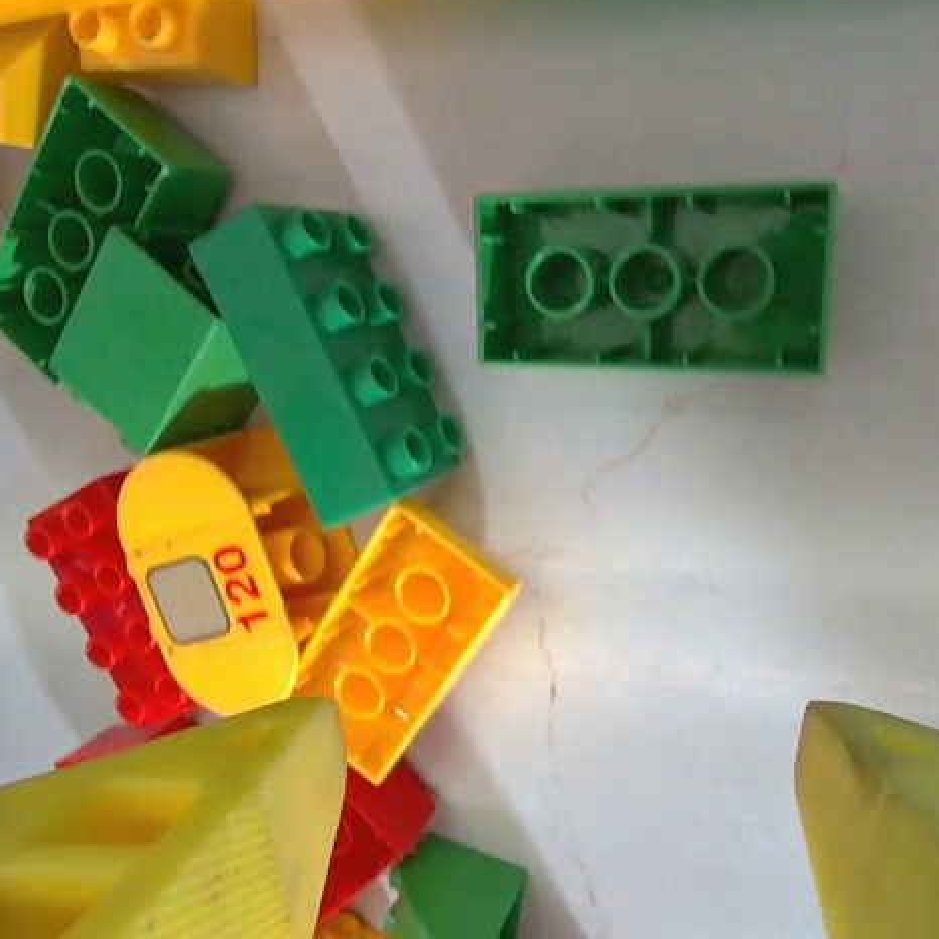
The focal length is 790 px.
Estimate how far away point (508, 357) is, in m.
0.152
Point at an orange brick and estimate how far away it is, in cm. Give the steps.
Position in the image: (406, 639)
Edge pixels: (333, 597), (453, 686)
Span in pixels = √((453 - 333)² + (686 - 597)²) = 149 px
Physical span ≈ 3.3 cm
Depth = focal length · physical span / span in pixels = 790 · 3.3 / 149 = 17.5 cm
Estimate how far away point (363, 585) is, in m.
0.176
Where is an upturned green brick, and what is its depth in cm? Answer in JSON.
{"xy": [655, 279], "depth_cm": 14.4}
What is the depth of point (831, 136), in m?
0.145
